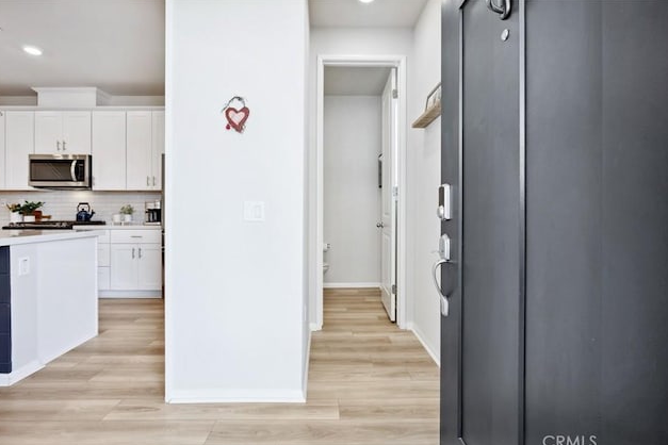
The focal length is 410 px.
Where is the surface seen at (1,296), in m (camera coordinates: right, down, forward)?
(-2.07, 0.46, 2.53)

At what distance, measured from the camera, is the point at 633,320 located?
57 centimetres

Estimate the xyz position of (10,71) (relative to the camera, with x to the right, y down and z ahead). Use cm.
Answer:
(-374, -174, 469)

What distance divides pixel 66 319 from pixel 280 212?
6.82 feet

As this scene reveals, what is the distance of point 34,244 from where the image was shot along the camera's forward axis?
2743 millimetres

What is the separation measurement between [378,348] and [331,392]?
864 millimetres

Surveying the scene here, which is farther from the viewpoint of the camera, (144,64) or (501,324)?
(144,64)

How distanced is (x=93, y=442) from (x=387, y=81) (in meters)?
4.27

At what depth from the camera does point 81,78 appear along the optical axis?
16.1 ft

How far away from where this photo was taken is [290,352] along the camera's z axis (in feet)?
7.45

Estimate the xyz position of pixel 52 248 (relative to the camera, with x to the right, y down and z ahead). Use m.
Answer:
(-2.03, 0.19, 2.92)

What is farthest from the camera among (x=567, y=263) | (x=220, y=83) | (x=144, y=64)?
(x=144, y=64)

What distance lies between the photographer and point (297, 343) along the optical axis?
2278 mm

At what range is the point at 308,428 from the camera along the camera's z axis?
1973 millimetres

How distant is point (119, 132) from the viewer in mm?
5153

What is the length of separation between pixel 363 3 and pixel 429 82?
855mm

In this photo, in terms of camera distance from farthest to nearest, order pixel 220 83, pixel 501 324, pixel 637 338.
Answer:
pixel 220 83 > pixel 501 324 > pixel 637 338

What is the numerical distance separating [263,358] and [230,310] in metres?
0.33

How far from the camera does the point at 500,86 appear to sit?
941 millimetres

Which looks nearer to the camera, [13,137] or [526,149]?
[526,149]

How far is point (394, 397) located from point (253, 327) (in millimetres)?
898

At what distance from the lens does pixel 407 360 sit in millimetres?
2905
